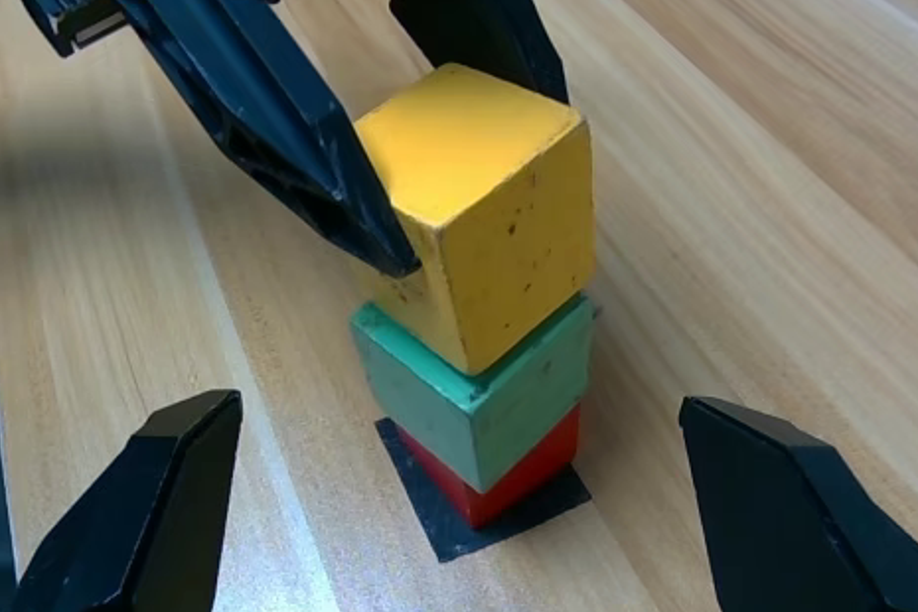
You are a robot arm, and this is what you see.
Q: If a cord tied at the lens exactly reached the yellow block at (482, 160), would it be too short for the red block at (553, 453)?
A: yes
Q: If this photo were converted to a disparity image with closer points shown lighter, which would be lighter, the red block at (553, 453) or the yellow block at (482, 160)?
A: the yellow block
